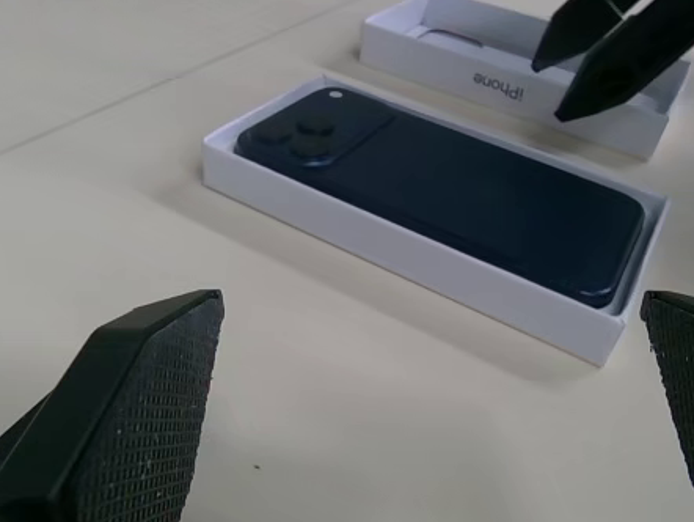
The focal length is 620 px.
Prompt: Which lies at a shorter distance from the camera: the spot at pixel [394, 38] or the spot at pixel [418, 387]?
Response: spot at pixel [418, 387]

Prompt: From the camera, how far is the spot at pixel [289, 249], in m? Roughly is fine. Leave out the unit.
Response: 0.23

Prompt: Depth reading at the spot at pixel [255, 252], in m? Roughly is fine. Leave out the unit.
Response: 0.23

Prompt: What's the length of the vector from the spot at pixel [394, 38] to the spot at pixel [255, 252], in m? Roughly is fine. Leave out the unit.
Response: 0.19

